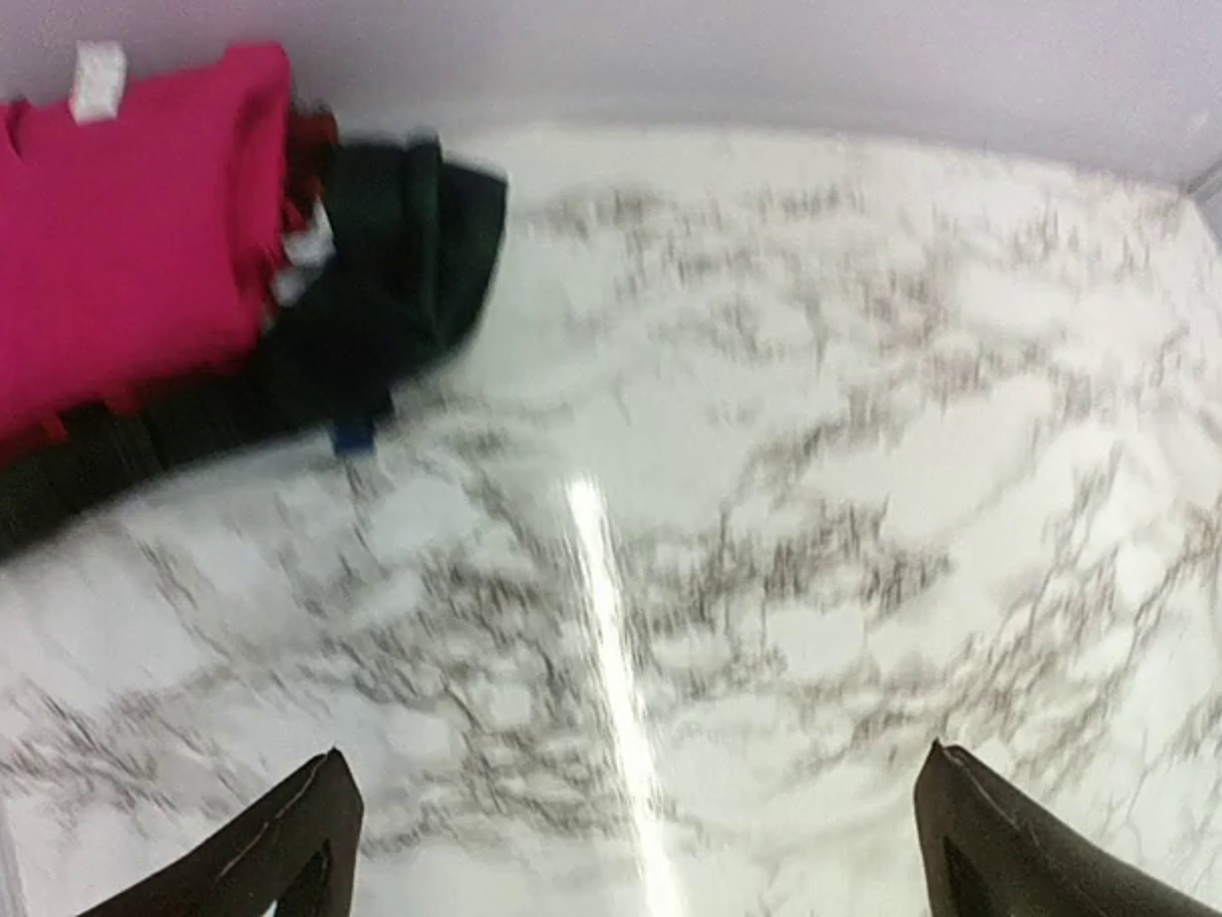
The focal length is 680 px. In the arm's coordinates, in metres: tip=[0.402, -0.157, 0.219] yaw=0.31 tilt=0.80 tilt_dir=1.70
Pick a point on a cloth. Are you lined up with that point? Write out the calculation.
Cloth: at (415, 218)
Spot straight below the gripper: (553, 726)
Gap right in the image ~ -0.083 m
Gap up in the image ~ 0.247 m
Image right, in the arm's axes = (cos(yaw), sin(yaw)) = (cos(0.31), sin(0.31)) = (0.952, 0.305)
Image up, in the arm's axes = (-sin(yaw), cos(yaw)) = (-0.305, 0.952)
Move = gap right * image right + gap up * image up = -0.083 * (0.952, 0.305) + 0.247 * (-0.305, 0.952) = (-0.154, 0.210) m
Goal = tip + move = (0.402, -0.157) + (-0.154, 0.210) = (0.248, 0.053) m
Length of the move = sqrt((-0.154)**2 + 0.210**2) = 0.260 m
Lined up (within 0.02 m)? 0.260 >= 0.02, so no
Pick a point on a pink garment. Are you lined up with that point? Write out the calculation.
Pink garment: at (129, 248)
Spot straight below the gripper: (553, 726)
Gap right in the image ~ -0.182 m
Gap up in the image ~ 0.165 m
Image right, in the arm's axes = (cos(yaw), sin(yaw)) = (cos(0.31), sin(0.31)) = (0.952, 0.305)
Image up, in the arm's axes = (-sin(yaw), cos(yaw)) = (-0.305, 0.952)
Move = gap right * image right + gap up * image up = -0.182 * (0.952, 0.305) + 0.165 * (-0.305, 0.952) = (-0.224, 0.102) m
Goal = tip + move = (0.402, -0.157) + (-0.224, 0.102) = (0.178, -0.055) m
Length of the move = sqrt((-0.224)**2 + 0.102**2) = 0.246 m
Lined up (within 0.02 m)? 0.246 >= 0.02, so no
